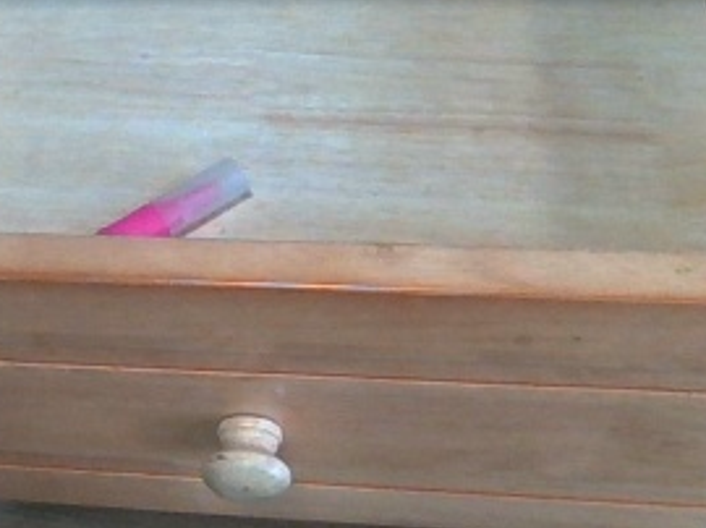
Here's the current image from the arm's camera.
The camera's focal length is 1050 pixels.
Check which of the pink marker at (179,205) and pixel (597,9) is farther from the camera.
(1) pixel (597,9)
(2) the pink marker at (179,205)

(1) pixel (597,9)

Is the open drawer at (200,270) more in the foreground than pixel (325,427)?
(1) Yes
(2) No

(1) Yes

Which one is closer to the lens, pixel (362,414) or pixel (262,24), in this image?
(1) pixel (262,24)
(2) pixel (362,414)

(2) pixel (362,414)

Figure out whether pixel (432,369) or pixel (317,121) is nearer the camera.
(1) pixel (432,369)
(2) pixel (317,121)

(1) pixel (432,369)

